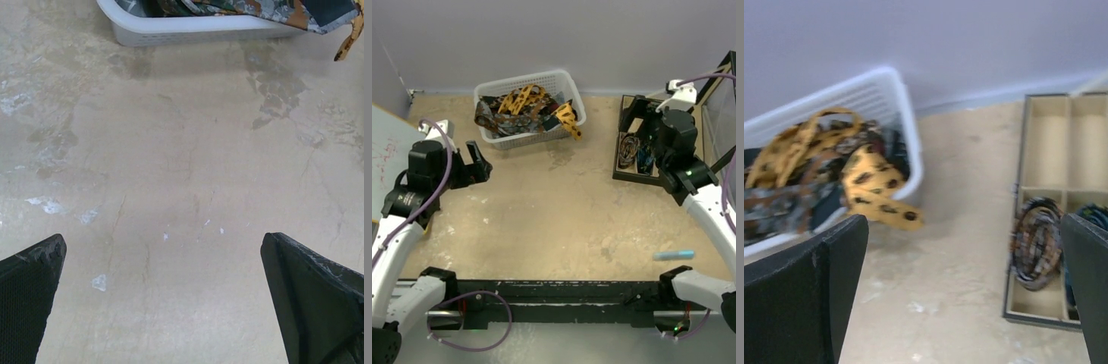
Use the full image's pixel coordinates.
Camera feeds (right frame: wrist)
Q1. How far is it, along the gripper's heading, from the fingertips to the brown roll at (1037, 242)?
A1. 11.6 cm ahead.

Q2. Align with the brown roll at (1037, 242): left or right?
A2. For the brown roll at (1037, 242), it's right.

